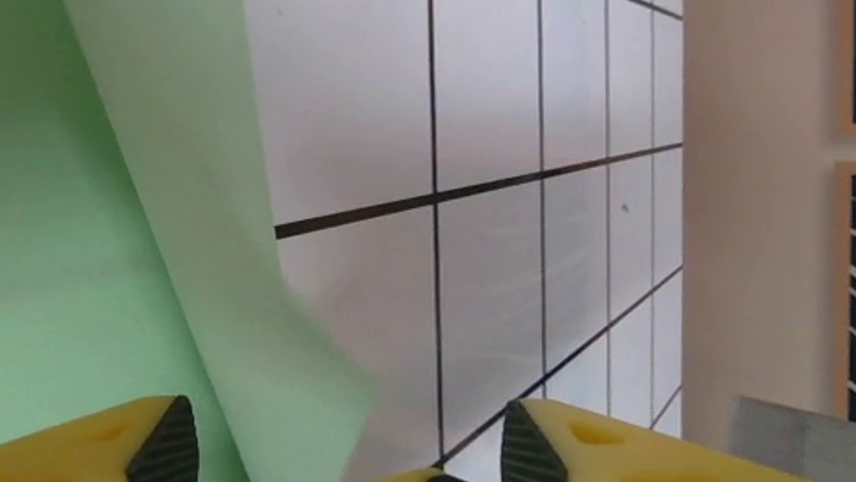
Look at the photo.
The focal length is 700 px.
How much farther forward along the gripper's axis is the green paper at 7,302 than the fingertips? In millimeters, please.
38

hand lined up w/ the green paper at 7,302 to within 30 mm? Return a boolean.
false

